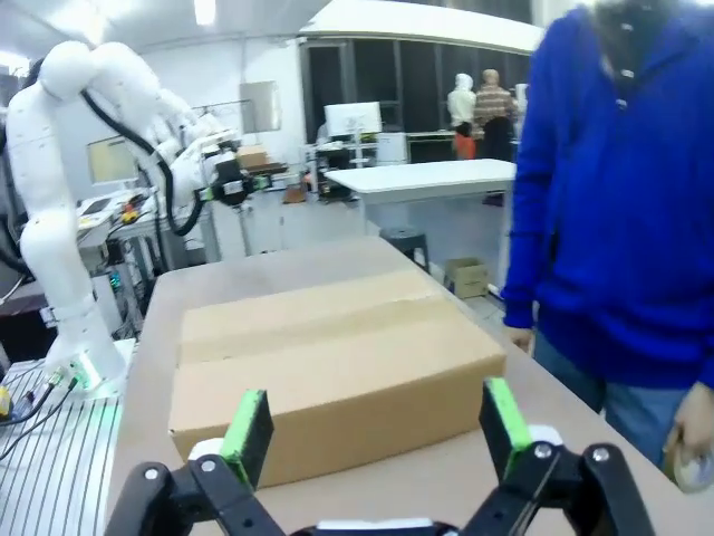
Q1. What's the camera's distance to pixel (275, 347) (millimeters)?
A1. 440

Q2. Depth to pixel (282, 92), please. (Unit: millimeters)
A2. 5413

Q3. Is pixel (315, 49) in front of pixel (337, 426), as seen from the camera? True or false?
A3. False.

Q4. What depth does the camera see pixel (538, 264) at (millimeters)?
A4. 649

Q5. Straight-line distance, pixel (275, 347) to pixel (89, 328) (millimeters)?
A5. 535

Q6. Camera-to-pixel (89, 328) range (millimeters)?
A6. 702

